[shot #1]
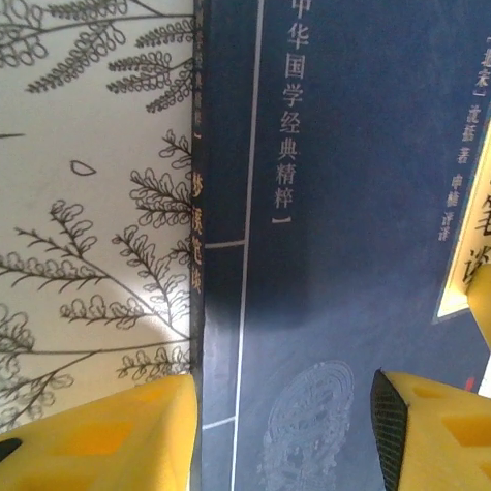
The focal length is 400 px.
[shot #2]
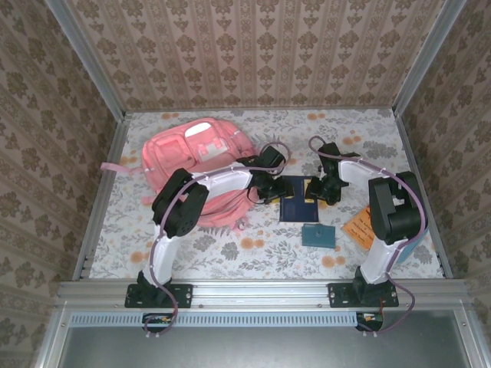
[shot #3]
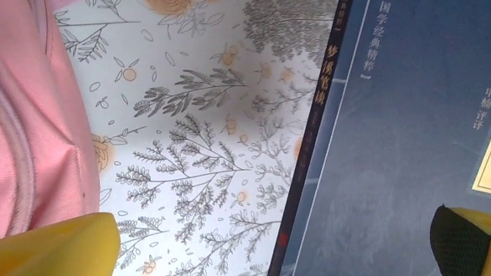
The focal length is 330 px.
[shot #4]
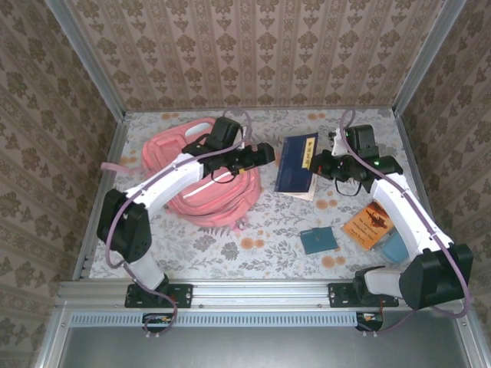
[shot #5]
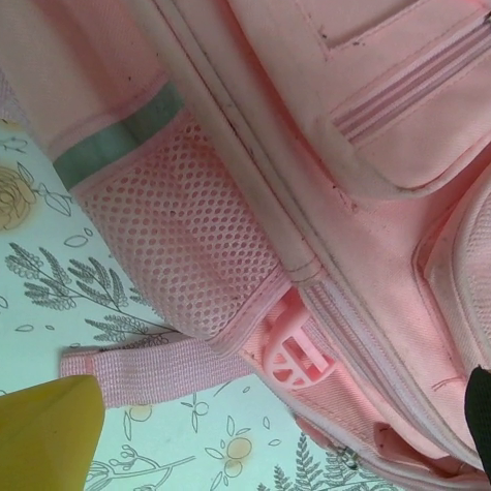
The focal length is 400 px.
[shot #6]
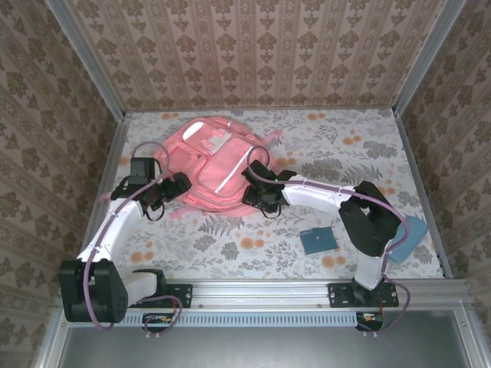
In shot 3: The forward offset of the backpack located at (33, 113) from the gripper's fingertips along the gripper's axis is 6.6 cm.
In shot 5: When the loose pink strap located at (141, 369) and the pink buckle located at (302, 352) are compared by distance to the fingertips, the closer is the pink buckle.
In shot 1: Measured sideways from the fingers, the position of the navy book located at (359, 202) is 1.8 cm to the right.
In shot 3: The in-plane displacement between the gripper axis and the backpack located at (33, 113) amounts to 11.5 cm to the left and 0.2 cm up.
